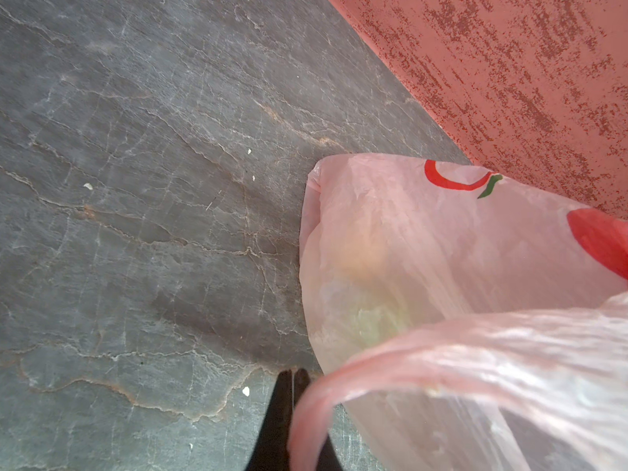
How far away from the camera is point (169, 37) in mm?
261

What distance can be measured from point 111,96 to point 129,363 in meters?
0.20

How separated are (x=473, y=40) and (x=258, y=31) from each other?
0.38 metres

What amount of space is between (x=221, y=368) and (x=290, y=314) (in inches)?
2.94

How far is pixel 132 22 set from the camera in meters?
0.24

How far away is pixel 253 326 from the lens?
22.7cm

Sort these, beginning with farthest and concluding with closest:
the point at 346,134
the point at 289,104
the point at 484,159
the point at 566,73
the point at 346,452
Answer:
the point at 484,159 > the point at 566,73 > the point at 346,134 > the point at 289,104 > the point at 346,452

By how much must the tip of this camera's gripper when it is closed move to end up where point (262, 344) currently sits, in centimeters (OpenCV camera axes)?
(-3.7, 3.8, 13.3)

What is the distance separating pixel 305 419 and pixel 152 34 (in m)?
0.33

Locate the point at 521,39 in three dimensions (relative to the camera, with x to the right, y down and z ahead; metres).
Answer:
(0.337, -0.300, 0.459)

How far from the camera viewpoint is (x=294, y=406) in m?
0.08

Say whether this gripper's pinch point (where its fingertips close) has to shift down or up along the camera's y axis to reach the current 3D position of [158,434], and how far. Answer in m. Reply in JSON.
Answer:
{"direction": "down", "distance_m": 0.074}

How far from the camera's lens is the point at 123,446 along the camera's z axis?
0.16 meters

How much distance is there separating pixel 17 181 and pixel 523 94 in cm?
71.2

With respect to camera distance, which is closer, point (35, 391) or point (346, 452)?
point (35, 391)

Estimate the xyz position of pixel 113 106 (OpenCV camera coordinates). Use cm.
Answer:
(-17.0, -10.2, 21.0)

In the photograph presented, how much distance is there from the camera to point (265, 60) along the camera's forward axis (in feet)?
1.09

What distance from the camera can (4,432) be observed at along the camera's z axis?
0.13 metres

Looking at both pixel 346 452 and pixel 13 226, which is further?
pixel 346 452

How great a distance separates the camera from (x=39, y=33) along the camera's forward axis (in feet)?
0.63

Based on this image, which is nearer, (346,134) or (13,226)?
(13,226)

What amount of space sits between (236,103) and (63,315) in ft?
0.78

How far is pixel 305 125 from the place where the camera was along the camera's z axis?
340 mm

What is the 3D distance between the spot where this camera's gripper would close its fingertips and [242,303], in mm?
145

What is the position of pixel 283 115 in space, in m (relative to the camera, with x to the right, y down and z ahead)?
(-0.039, -0.138, 0.323)

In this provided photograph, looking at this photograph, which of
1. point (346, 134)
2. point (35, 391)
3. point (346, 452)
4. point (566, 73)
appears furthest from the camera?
point (566, 73)

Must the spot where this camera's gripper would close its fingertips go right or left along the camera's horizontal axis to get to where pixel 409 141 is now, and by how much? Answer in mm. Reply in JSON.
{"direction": "right", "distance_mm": 176}
